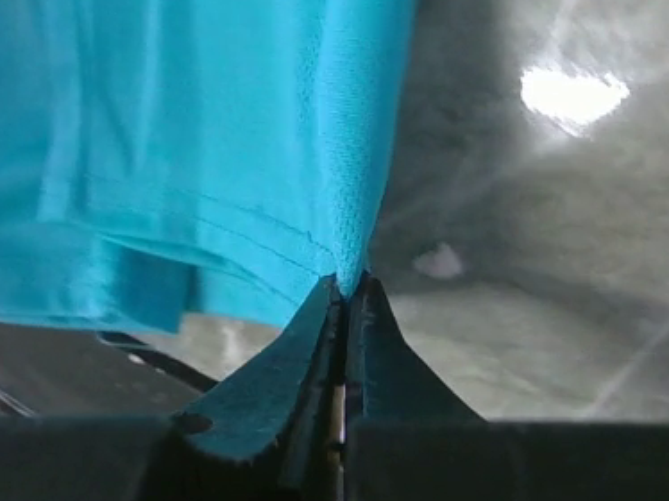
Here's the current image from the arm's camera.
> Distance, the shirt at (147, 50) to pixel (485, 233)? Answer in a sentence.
It comes to 105 mm.
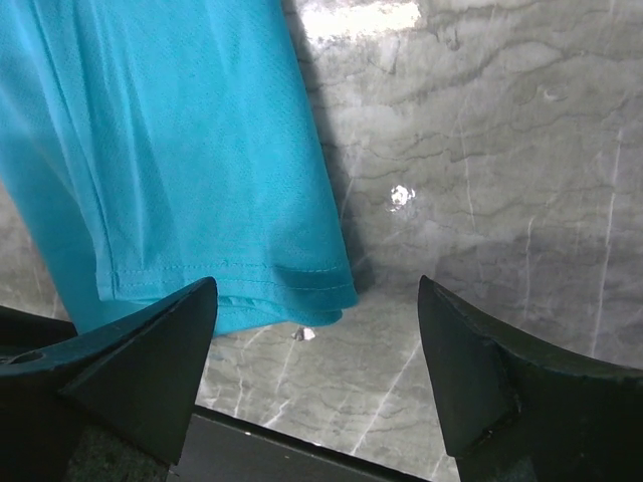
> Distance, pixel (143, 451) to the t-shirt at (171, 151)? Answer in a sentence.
It comes to 129 mm.
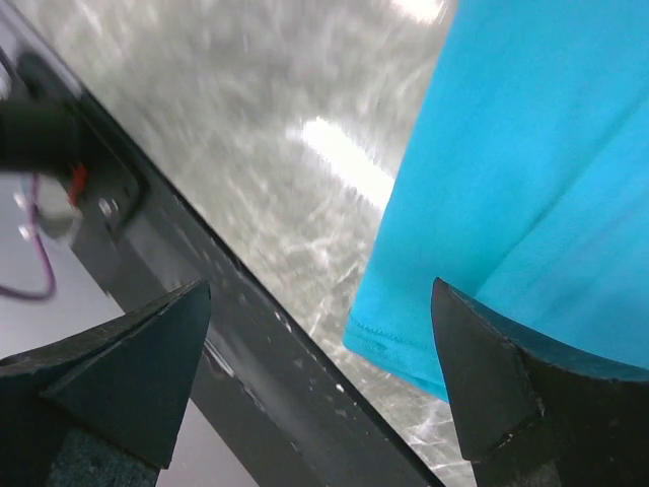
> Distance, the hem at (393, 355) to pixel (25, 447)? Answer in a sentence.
It comes to 187 mm.
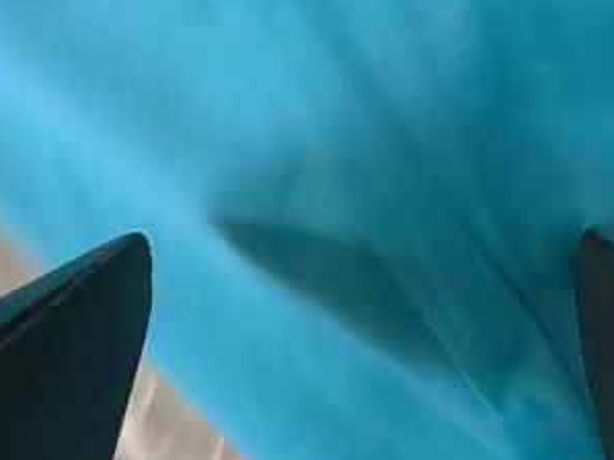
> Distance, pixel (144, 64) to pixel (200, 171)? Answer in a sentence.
It comes to 26 mm.
